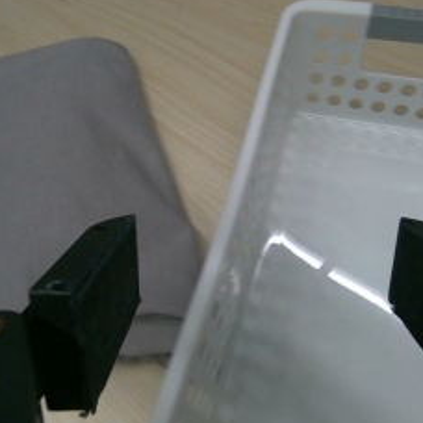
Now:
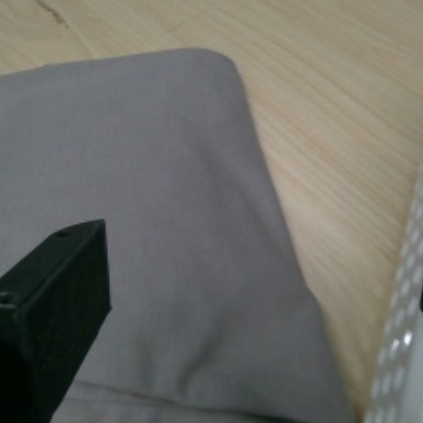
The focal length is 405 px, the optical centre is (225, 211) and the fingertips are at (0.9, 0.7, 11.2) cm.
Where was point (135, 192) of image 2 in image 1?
[28, 158]
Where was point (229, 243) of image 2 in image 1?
[110, 188]
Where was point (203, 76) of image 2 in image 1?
[92, 59]
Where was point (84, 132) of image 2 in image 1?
out of view
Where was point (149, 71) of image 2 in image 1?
[44, 60]
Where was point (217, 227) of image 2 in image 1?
[100, 176]
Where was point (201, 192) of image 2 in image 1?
[86, 150]
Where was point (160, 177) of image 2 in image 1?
[50, 142]
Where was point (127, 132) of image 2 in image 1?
[21, 111]
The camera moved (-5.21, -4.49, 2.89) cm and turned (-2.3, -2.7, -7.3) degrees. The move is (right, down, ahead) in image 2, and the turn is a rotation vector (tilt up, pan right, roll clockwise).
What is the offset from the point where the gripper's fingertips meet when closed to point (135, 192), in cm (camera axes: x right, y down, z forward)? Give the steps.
Same point in image 1: (28, 158)
Lens distortion: small
Without the rotation = (28, 158) rotated by (2.3, 2.7, 7.3) degrees = (59, 120)
Disparity in x = 59 - 135 = -76 px
Pixels from centre = 59 - 225 = -166 px
Depth = (focal length * move right - pixels from centre * move ahead) / disparity = (405 * (-5.21) - (-166) * 2.89) / (-76) = (-2110.05 - (-479.74)) / (-76) = -1630.31 / (-76) = 21.5 cm
Right of the camera = (x - centre x) * depth / focal length = (135 - 225) * 21.5 / 405 = -4.8 cm
Down from the camera = (y - centre y) * depth / focal length = (192 - 211) * 21.5 / 405 = -1.0 cm
From the fingertips = (right, down, depth) - fingertips = (-4.8, -1.0, 21.5) - (0.9, 0.7, 11.2) = (-5.7, -1.7, 10.3) cm
Between the fingers? no
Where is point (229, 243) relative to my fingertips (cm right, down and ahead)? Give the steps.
Same point in image 1: (110, 188)
Lens distortion: small
Without the rotation = (110, 188) rotated by (2.3, 2.7, 7.3) degrees = (135, 159)
Disparity in x = 135 - 229 = -94 px
Pixels from centre = 135 - 225 = -90 px
Depth = (focal length * move right - pixels from centre * move ahead) / disparity = (405 * (-5.21) - (-90) * 2.89) / (-94) = (-2110.05 - (-260.1)) / (-94) = -1849.95 / (-94) = 19.7 cm
Right of the camera = (x - centre x) * depth / focal length = (229 - 225) * 19.7 / 405 = 0.2 cm
Down from the camera = (y - centre y) * depth / focal length = (243 - 211) * 19.7 / 405 = 1.6 cm
From the fingertips = (right, down, depth) - fingertips = (0.2, 1.6, 19.7) - (0.9, 0.7, 11.2) = (-0.7, 0.9, 8.5) cm
Between the fingers? no
